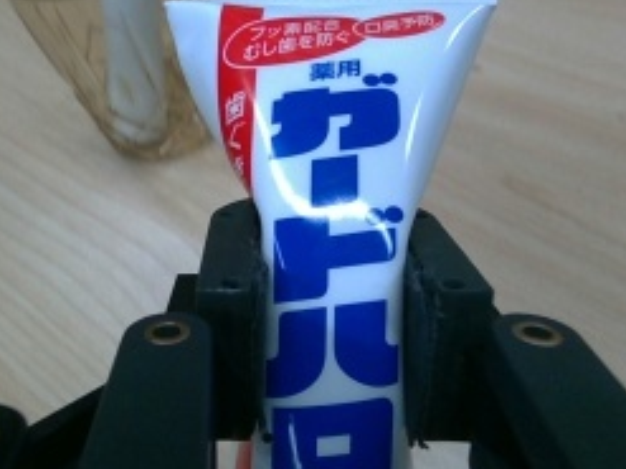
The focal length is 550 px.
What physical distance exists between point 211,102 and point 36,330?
17.7 cm

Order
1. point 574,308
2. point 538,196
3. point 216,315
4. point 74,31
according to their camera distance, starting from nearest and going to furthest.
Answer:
point 216,315 → point 74,31 → point 574,308 → point 538,196

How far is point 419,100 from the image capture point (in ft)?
0.288

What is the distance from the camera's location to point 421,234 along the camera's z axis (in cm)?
9.1

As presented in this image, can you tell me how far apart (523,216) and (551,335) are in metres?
0.168

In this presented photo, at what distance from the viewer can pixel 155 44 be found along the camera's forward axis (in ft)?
0.686

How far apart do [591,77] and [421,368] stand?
23.2cm

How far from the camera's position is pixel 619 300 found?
21.2 centimetres

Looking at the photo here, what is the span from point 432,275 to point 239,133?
0.037 meters

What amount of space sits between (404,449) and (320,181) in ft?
0.141

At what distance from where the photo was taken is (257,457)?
0.281 ft

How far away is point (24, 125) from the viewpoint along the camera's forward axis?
278 mm

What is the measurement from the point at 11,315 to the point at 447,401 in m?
0.210

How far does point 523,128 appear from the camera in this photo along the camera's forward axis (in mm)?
250

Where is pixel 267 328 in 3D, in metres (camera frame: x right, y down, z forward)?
(-0.007, 0.014, 0.085)

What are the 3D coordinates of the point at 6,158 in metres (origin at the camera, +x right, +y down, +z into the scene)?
(-0.157, -0.039, 0.268)

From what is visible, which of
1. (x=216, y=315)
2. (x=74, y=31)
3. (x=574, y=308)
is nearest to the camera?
(x=216, y=315)

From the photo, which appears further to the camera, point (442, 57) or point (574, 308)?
point (574, 308)

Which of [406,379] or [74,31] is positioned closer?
[406,379]

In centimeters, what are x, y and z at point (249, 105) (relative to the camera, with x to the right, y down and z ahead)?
(-1.0, -2.1, 8.8)

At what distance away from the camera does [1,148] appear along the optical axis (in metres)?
0.272

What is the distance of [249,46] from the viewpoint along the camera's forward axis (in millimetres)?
88

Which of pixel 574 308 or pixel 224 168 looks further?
pixel 224 168
